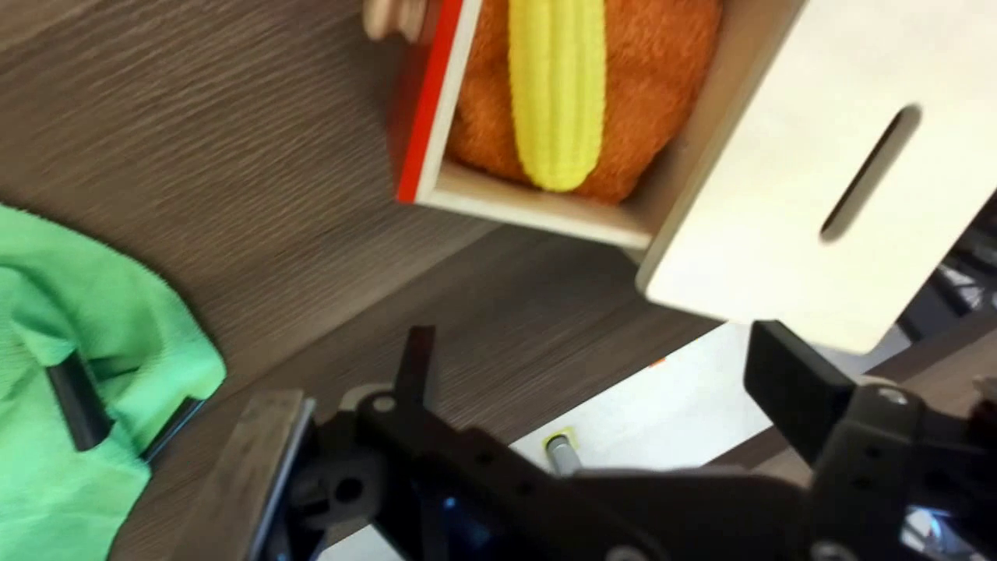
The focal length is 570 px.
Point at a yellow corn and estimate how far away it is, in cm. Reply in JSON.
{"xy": [555, 26], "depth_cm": 21.5}
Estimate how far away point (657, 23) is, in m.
0.247
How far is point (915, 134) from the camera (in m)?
0.239
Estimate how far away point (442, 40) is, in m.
0.196
